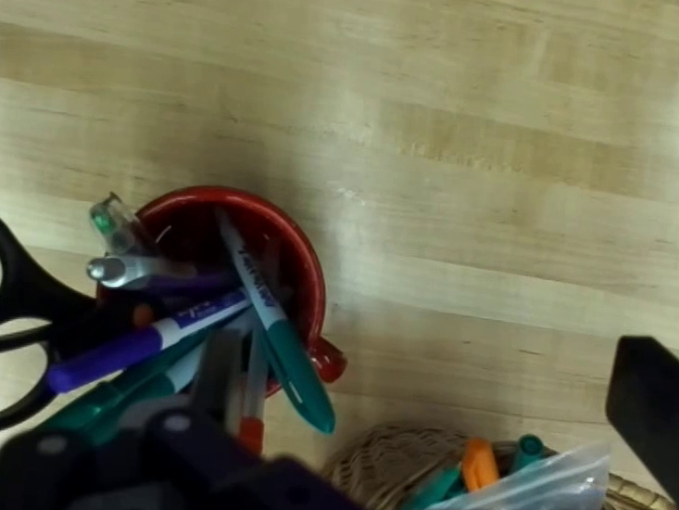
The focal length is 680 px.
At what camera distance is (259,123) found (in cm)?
34.9

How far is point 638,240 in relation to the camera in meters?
0.392

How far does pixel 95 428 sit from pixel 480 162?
0.792 feet

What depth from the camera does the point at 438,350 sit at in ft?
1.230

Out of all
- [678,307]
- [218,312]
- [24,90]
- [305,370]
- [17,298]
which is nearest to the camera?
[17,298]

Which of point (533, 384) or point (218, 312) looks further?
point (533, 384)

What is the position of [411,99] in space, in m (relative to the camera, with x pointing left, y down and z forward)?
(-0.037, -0.081, 0.363)

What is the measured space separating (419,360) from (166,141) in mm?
177

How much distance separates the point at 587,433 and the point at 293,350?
8.51 inches

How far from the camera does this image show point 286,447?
361mm

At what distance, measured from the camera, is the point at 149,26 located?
336 millimetres

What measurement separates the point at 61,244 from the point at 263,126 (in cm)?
11.8

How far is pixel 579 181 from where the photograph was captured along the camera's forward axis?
0.383 meters

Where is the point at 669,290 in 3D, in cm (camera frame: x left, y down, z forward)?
(-18.7, 2.1, 39.7)

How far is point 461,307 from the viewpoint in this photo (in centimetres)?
37.6

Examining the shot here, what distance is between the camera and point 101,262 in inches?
8.58

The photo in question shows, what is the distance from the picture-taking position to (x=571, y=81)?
1.241 ft

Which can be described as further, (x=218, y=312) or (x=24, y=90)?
(x=24, y=90)

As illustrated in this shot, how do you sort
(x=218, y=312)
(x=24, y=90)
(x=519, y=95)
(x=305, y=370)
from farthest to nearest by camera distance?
(x=519, y=95), (x=24, y=90), (x=218, y=312), (x=305, y=370)

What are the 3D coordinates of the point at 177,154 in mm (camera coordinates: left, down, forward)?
(82, -51, 343)

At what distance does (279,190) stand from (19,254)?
0.159 m

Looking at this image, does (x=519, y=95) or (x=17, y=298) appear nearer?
(x=17, y=298)

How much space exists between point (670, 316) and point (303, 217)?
0.219 metres
